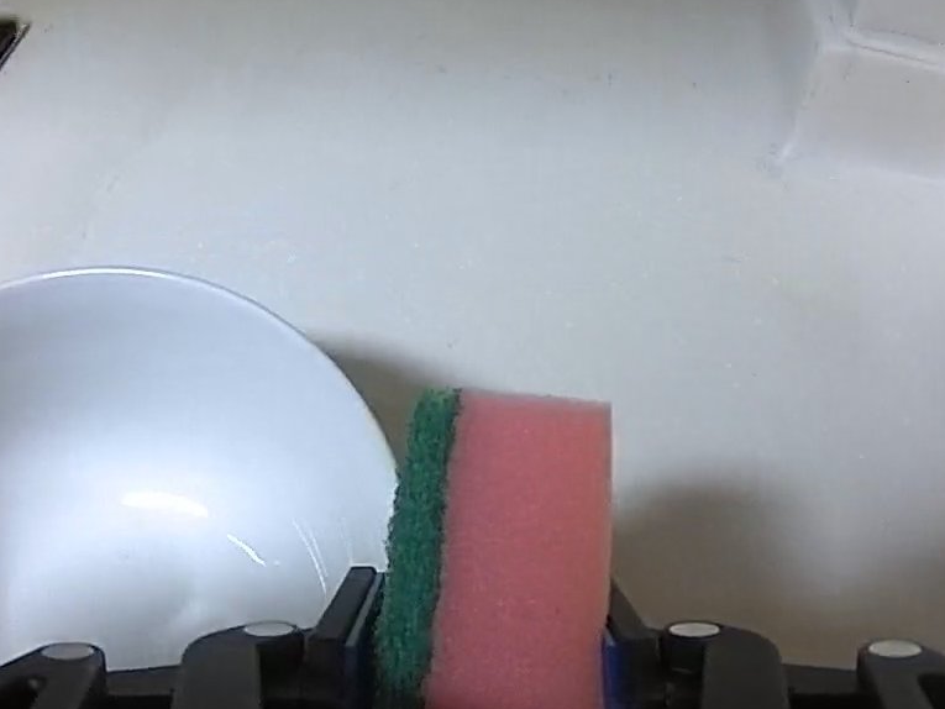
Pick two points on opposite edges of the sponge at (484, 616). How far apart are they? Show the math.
True span ≈ 2.7 cm
Opposite edges: (382, 608), (603, 627)
Apparent span = √((603 − 382)² + (627 − 608)²) = 222 px
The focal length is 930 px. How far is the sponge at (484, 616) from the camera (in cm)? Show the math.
Depth = focal length × true span ÷ apparent span = 930 × 2.7 ÷ 222 = 11.3 cm
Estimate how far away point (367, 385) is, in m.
0.275
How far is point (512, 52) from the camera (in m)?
0.371
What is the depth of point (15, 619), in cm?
21.1
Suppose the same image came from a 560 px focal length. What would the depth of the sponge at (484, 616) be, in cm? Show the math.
Depth = focal length × true span ÷ apparent span = 560 × 2.7 ÷ 222 = 6.8 cm
